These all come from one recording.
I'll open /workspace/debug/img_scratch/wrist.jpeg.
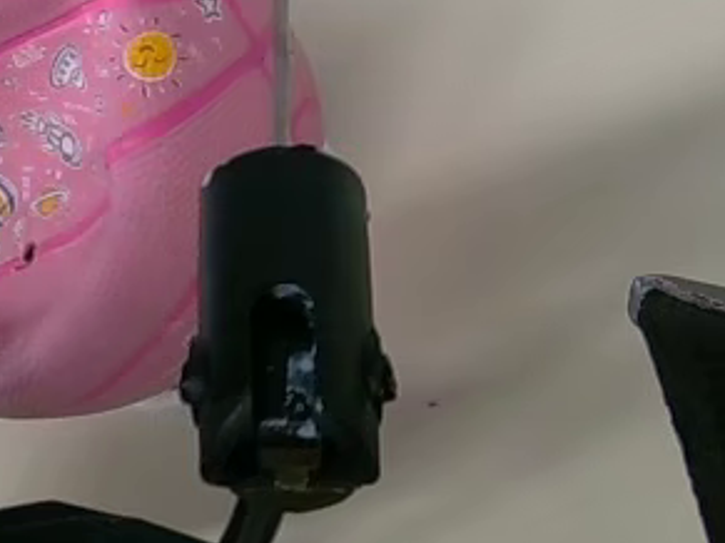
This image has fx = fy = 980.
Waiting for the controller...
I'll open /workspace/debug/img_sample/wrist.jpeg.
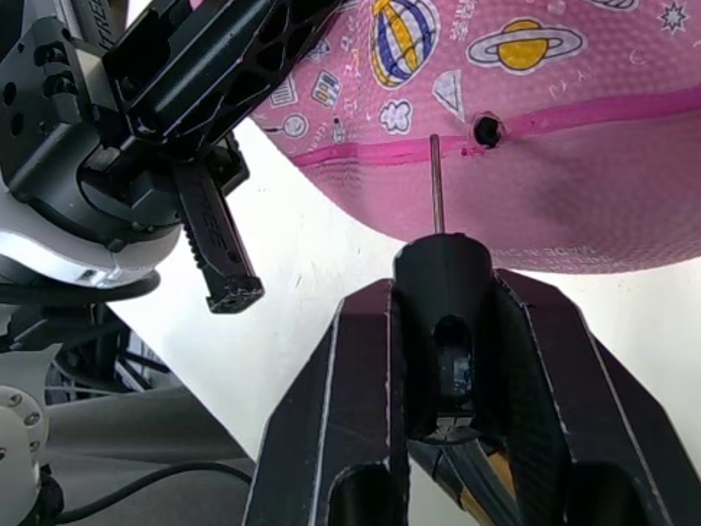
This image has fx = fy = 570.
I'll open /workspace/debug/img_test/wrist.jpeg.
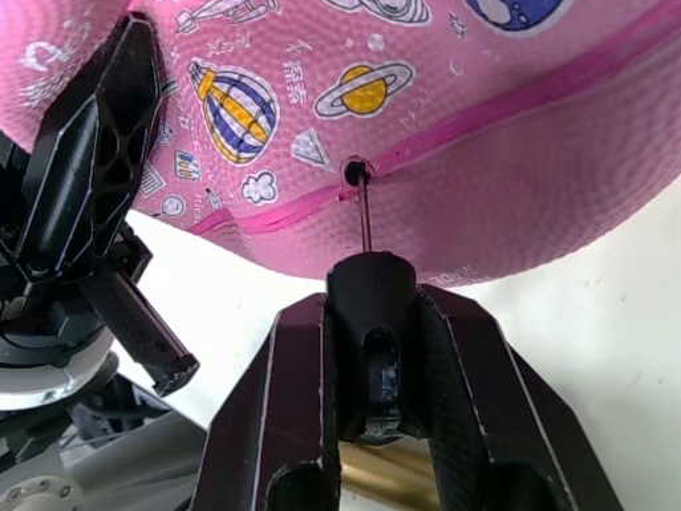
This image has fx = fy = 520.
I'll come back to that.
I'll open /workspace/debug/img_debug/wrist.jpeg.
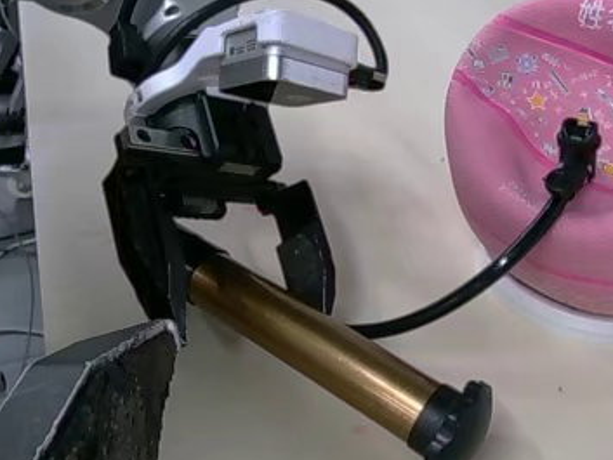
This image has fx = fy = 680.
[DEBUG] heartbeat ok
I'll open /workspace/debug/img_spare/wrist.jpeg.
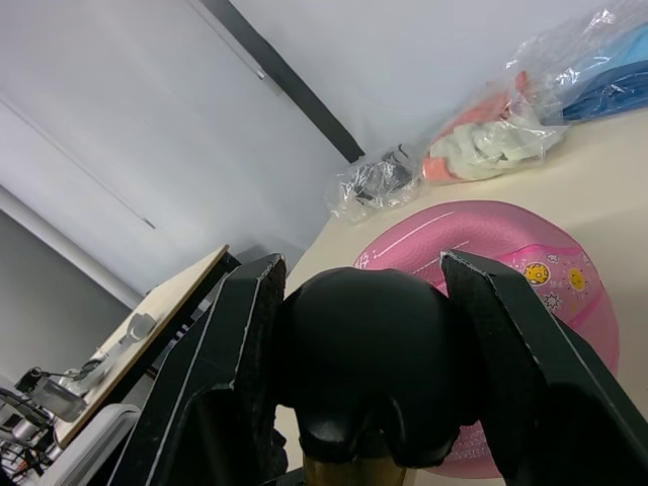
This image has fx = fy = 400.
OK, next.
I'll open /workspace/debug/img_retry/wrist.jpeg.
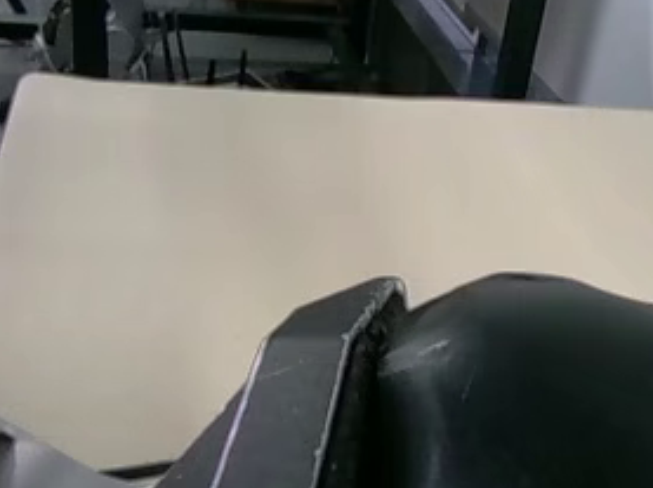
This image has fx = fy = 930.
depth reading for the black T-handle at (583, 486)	6.6 cm.
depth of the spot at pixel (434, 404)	7.3 cm.
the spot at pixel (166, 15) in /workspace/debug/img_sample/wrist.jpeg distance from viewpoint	14.0 cm.
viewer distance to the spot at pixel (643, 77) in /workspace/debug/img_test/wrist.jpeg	7.7 cm.
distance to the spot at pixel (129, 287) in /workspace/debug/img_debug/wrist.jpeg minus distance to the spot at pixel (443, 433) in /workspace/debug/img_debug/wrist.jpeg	10.7 cm.
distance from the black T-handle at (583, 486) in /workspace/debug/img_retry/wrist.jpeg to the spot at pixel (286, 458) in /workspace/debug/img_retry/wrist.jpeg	2.2 cm.
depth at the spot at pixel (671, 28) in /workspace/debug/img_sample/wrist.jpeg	9.0 cm.
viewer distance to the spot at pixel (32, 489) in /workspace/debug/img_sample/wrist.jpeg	23.1 cm.
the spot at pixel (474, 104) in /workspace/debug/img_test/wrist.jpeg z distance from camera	9.7 cm.
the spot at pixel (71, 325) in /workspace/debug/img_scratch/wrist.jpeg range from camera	24.2 cm.
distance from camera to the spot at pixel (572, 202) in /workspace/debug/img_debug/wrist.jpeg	29.2 cm.
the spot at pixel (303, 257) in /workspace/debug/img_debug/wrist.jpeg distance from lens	33.4 cm.
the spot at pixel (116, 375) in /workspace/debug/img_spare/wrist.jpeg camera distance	113.2 cm.
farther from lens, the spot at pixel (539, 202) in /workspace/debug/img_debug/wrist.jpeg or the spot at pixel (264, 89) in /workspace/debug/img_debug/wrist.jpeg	The spot at pixel (539, 202) in /workspace/debug/img_debug/wrist.jpeg.
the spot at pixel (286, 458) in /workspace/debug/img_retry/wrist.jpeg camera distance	6.6 cm.
